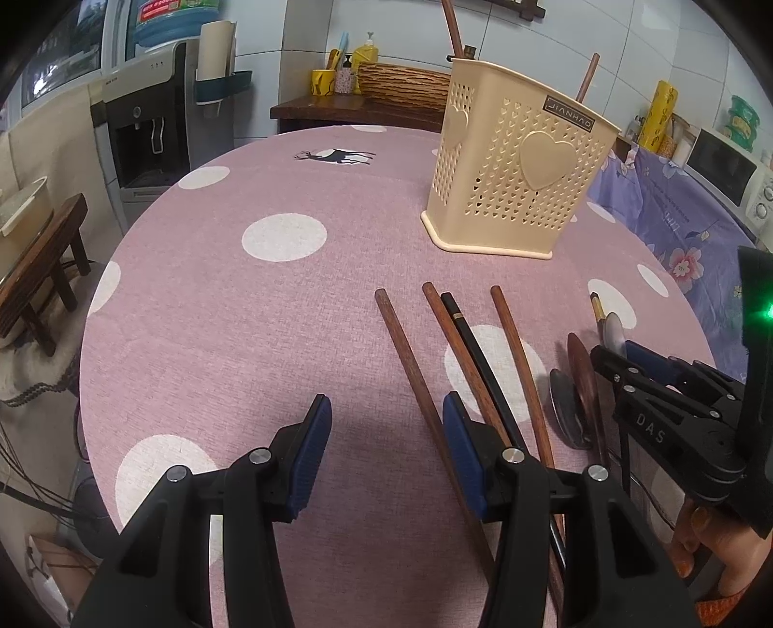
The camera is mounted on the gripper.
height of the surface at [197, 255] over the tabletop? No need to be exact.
0cm
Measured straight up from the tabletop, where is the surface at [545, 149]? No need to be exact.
11cm
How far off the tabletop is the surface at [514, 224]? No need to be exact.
3cm
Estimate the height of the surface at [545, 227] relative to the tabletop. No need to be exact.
3cm
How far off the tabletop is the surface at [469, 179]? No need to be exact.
7cm
